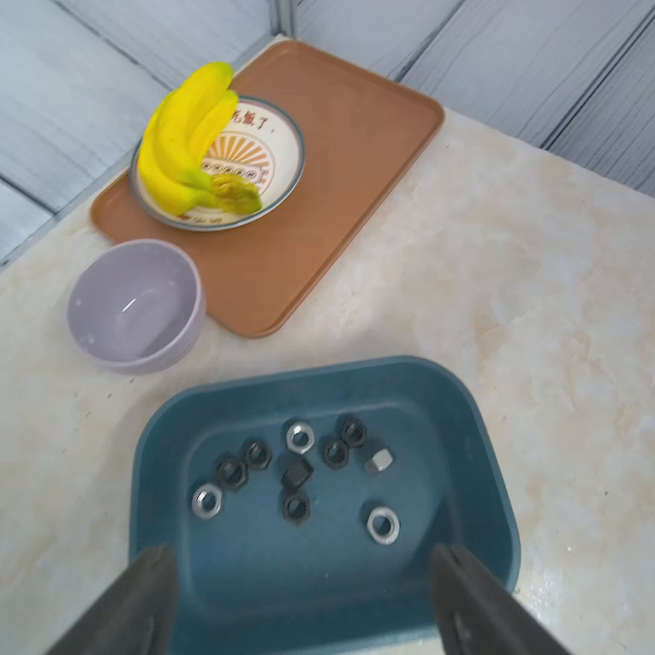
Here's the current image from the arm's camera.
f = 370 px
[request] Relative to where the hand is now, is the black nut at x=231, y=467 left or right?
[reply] Should be left.
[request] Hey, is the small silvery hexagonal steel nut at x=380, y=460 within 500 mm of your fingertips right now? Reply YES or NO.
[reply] YES.
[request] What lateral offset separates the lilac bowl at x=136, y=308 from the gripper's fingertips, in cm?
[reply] From here, 14.9 cm to the left.
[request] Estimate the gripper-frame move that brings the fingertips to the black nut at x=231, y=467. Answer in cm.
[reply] Using the gripper's own axes, the move from the fingertips to the black nut at x=231, y=467 is 5.0 cm to the left, 13.3 cm down and 16.5 cm forward.
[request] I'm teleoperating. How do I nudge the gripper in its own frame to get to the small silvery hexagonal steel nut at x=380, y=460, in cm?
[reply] Shift 6.9 cm to the right, 11.6 cm down and 15.4 cm forward.
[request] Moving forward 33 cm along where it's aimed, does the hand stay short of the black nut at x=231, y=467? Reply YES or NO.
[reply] NO.
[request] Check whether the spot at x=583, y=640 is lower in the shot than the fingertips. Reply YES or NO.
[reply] YES.
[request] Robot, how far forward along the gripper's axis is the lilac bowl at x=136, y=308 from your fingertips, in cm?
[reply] Approx. 26.6 cm.
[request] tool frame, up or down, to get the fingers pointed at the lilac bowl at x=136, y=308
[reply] In the gripper's own frame, pointing straight at the lilac bowl at x=136, y=308 requires the gripper to move down.
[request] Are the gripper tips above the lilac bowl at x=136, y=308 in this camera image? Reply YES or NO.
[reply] NO.
